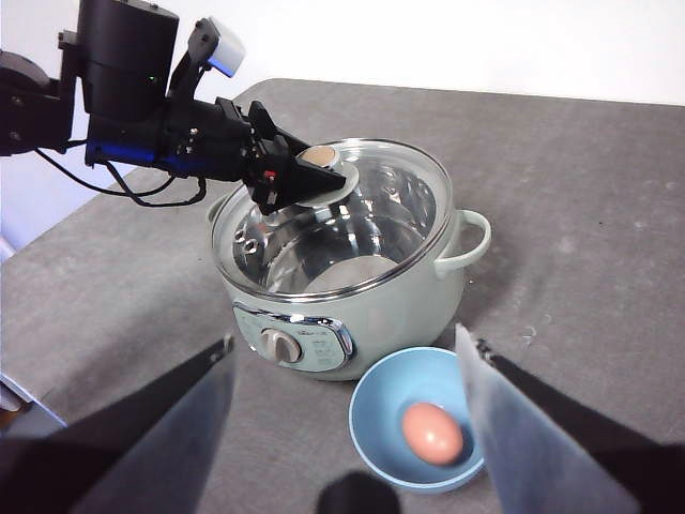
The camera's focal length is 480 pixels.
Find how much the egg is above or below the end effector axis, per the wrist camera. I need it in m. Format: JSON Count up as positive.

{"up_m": -0.201}

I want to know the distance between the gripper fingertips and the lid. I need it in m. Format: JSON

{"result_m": 0.415}

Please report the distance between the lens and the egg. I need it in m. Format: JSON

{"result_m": 0.389}

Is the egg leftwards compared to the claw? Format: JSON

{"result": false}

